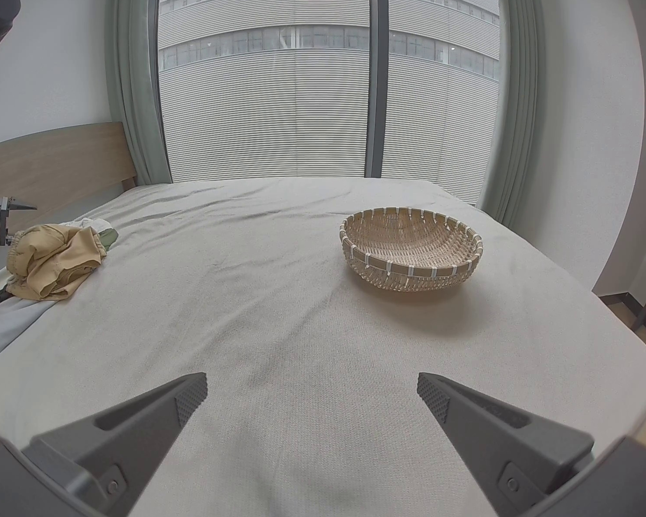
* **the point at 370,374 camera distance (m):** 0.244
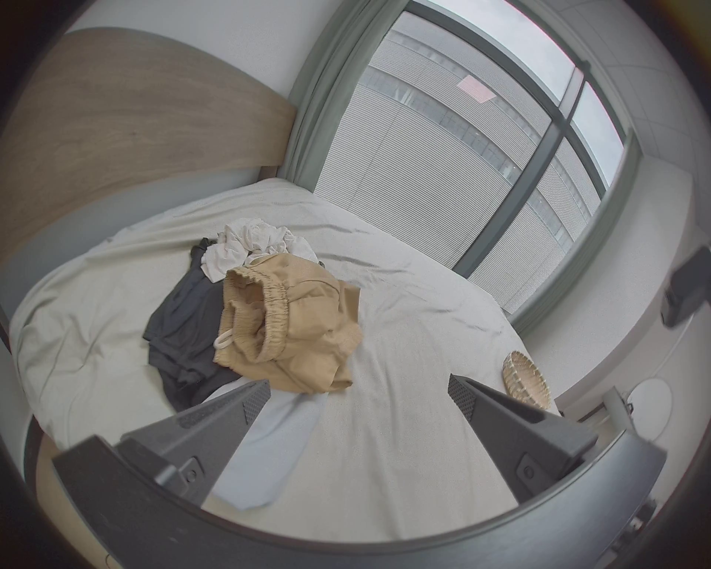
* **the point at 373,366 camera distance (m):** 0.399
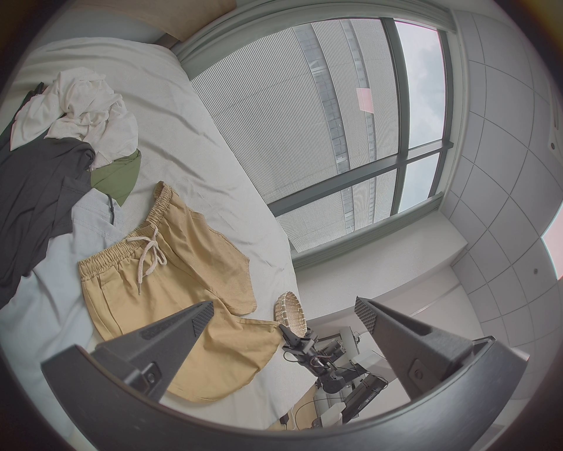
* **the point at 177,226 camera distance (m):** 0.297
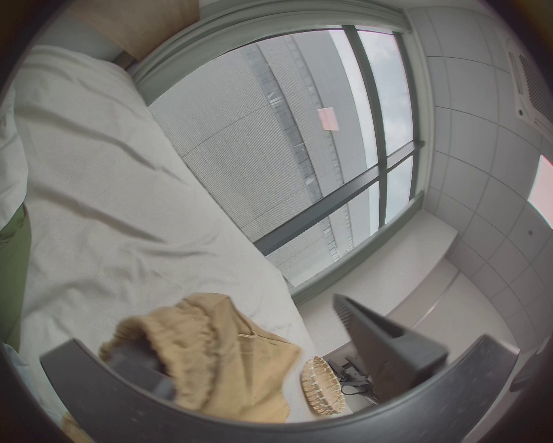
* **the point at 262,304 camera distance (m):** 0.611
